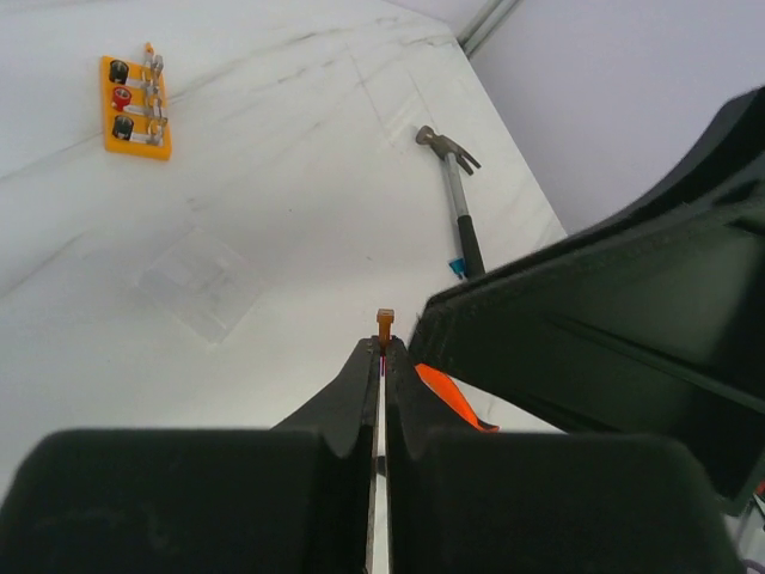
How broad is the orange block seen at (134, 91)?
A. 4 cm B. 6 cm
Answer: A
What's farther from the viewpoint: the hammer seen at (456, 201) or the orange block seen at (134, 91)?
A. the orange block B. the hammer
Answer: B
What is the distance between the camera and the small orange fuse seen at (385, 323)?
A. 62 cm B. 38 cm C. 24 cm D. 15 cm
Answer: D
